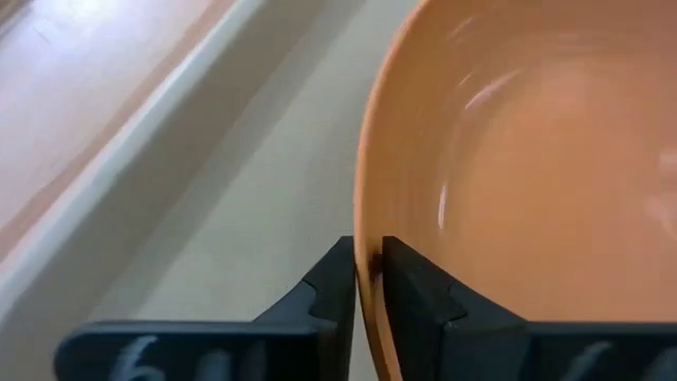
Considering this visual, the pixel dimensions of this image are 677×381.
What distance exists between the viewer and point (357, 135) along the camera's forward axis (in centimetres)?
15.6

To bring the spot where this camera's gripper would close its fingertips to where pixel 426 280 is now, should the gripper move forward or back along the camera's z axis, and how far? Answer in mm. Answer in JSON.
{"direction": "back", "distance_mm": 36}

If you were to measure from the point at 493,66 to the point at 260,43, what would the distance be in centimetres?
10.6

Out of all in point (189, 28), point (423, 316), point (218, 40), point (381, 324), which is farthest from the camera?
point (189, 28)

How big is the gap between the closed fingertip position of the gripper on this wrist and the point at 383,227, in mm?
14

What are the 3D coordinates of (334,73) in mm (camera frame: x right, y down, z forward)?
(-3, -57, 163)

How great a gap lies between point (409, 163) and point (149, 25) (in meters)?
0.14

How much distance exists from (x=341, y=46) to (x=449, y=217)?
97 millimetres

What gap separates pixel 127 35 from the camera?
0.16 meters

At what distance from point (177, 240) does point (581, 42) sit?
0.20 m

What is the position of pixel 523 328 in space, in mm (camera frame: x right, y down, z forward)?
(21, 15, 39)

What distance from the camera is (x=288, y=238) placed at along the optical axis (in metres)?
0.14

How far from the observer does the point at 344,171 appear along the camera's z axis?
152mm

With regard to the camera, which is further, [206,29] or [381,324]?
[206,29]

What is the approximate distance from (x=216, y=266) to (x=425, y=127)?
0.10 metres

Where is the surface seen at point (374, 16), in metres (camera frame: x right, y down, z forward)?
(0.017, -0.090, 0.173)

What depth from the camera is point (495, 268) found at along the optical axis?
0.455 ft

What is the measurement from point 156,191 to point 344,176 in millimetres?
77

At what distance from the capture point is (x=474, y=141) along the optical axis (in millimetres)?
152

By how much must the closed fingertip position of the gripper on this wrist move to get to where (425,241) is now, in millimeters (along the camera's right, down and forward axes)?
(23, 0, 25)

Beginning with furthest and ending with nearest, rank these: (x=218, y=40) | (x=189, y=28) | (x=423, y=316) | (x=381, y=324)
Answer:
1. (x=189, y=28)
2. (x=218, y=40)
3. (x=381, y=324)
4. (x=423, y=316)

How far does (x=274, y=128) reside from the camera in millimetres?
153

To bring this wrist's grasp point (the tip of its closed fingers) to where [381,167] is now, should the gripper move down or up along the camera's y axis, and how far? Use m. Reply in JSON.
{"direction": "up", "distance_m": 0.028}

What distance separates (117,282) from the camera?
0.430 feet

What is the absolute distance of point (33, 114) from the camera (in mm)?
147

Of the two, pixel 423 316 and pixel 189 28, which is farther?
pixel 189 28

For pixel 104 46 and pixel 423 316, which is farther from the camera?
pixel 104 46
